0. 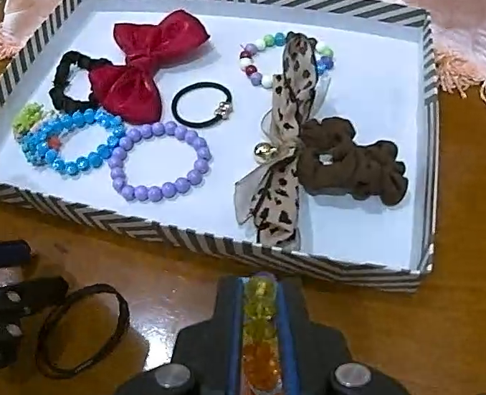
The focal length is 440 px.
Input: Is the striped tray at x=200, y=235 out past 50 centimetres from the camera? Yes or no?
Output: no
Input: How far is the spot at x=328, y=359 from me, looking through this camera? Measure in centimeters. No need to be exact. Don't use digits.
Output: nine centimetres
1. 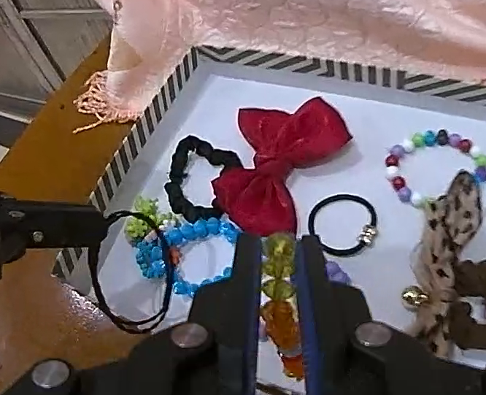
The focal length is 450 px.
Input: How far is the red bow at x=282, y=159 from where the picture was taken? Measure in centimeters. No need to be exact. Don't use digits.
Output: thirty-one centimetres
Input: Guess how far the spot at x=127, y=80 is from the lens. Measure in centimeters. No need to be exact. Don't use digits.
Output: forty centimetres
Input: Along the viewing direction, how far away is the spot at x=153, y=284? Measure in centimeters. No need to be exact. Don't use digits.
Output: thirty centimetres
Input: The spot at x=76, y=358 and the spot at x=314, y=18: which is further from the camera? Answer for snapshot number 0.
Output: the spot at x=314, y=18
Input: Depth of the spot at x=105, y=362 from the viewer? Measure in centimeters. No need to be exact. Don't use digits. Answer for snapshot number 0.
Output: twenty-three centimetres
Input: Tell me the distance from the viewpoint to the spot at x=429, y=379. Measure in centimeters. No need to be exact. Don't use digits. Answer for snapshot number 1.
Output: seven centimetres
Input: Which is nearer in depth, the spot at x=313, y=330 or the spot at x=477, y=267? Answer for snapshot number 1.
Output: the spot at x=313, y=330
